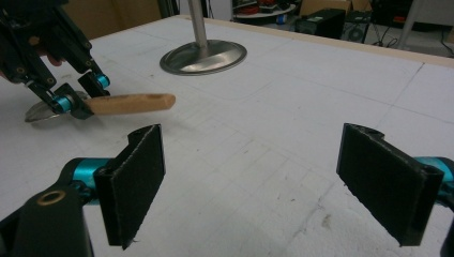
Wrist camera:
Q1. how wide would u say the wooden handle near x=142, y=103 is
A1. Approximately 0.7 in.

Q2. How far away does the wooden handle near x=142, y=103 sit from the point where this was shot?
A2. 8.8 in from the camera.

